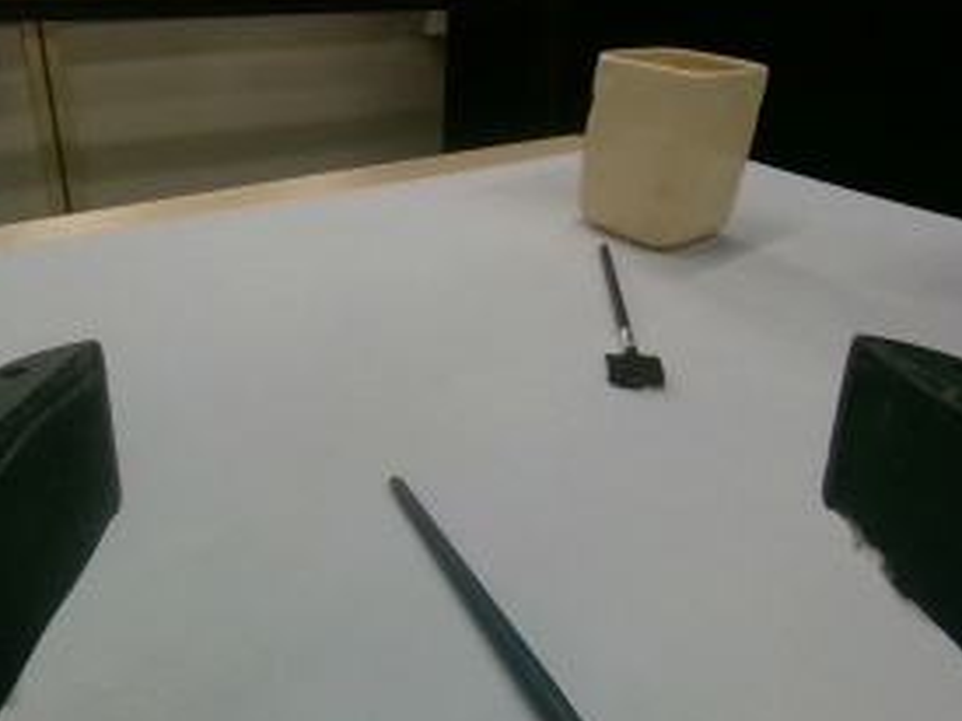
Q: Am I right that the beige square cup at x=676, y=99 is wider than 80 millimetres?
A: Yes.
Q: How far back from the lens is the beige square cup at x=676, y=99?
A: 434 millimetres or so.
